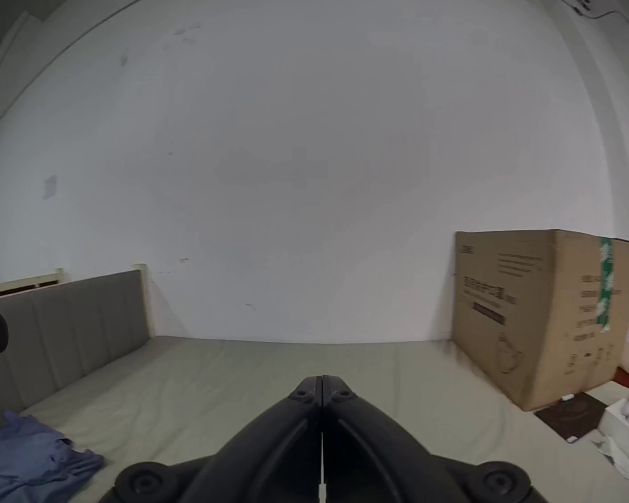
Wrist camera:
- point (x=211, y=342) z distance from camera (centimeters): 105.1
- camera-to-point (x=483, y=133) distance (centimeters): 97.0
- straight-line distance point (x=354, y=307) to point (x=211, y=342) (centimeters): 67.0
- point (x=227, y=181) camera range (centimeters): 108.5
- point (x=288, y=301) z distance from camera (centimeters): 109.0
